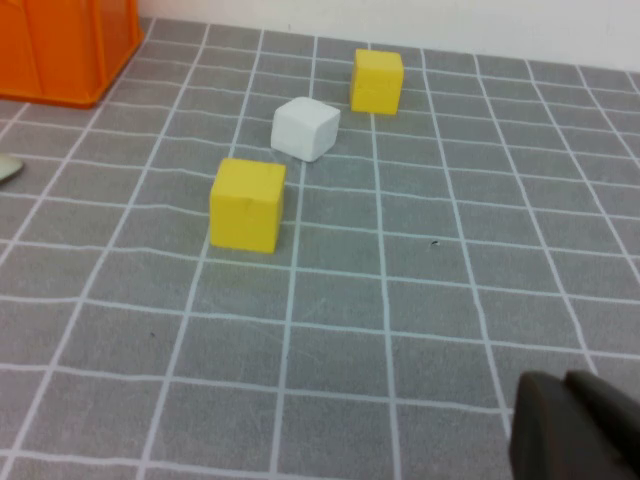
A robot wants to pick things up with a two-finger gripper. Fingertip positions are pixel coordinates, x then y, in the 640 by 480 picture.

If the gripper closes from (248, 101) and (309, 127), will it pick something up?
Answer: No

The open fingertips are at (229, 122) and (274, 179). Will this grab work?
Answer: No

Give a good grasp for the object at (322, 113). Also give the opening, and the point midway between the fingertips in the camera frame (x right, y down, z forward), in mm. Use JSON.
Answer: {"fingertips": [[256, 125], [345, 156]], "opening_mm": 68, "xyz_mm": [-12, -78, 415]}

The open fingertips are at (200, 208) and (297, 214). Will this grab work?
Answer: Yes

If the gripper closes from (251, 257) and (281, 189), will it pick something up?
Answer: Yes

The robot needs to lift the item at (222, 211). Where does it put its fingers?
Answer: [[195, 212], [298, 224]]

